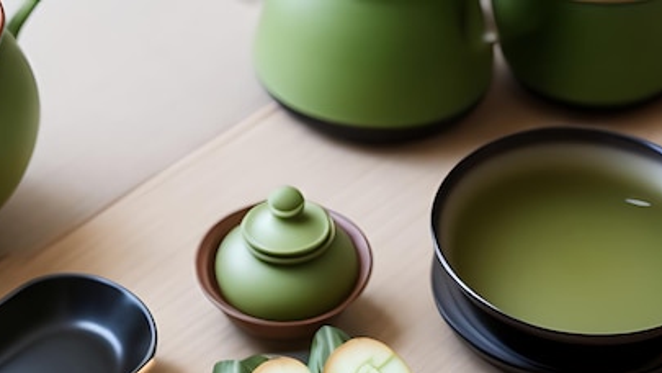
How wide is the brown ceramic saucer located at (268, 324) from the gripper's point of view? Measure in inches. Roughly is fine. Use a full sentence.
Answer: A grasp on the brown ceramic saucer located at (268, 324) requires a jaw opening of about 4 in.
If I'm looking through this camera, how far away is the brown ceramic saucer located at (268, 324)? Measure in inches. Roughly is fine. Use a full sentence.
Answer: From the lens, the brown ceramic saucer located at (268, 324) is about 43 in away.
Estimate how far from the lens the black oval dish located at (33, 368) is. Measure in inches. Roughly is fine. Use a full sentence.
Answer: In this image, the depth of the black oval dish located at (33, 368) is roughly 44 in.
